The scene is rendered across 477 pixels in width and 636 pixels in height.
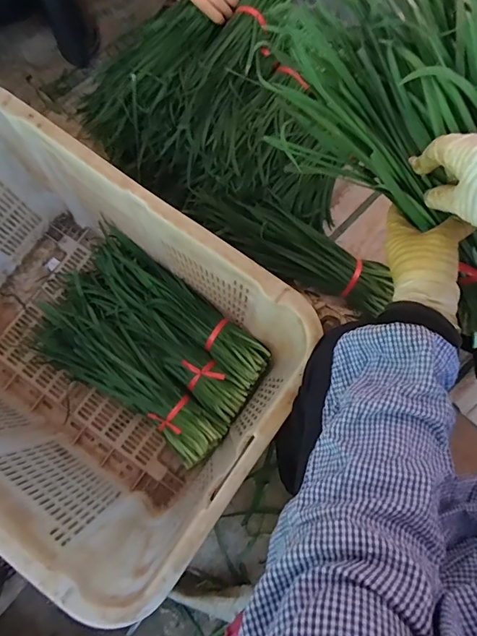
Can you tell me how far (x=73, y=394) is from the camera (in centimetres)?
82.9

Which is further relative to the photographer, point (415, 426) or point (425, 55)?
point (425, 55)

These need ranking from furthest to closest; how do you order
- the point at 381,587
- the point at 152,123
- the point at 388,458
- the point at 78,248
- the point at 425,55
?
the point at 78,248
the point at 152,123
the point at 425,55
the point at 388,458
the point at 381,587

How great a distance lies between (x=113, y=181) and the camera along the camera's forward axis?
56.8cm

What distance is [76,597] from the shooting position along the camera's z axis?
480 mm

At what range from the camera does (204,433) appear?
74.9 cm

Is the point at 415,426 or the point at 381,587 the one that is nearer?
the point at 381,587

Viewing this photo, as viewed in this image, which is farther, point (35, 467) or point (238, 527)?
point (238, 527)

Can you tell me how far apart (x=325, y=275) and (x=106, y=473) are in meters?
0.559

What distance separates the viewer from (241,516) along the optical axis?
2.671 feet

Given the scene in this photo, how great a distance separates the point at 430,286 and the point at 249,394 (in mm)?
449

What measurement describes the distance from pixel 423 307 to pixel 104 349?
563 millimetres

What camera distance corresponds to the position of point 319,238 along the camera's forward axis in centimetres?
80.5

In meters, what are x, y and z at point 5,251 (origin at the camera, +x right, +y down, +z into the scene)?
(-0.452, -0.130, 0.827)

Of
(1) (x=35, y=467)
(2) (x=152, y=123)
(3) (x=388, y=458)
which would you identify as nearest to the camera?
(3) (x=388, y=458)

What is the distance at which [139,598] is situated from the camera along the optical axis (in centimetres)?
47.7

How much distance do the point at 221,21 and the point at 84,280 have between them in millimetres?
541

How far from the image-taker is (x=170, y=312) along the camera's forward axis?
2.581 ft

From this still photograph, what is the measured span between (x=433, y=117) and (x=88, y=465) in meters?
0.759

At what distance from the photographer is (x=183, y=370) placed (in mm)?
785

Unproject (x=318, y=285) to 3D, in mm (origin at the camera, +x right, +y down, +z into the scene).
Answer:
(159, -65, 848)

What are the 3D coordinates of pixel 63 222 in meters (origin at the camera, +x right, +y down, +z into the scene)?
(-0.361, -0.197, 0.878)

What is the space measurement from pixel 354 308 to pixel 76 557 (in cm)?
61.9
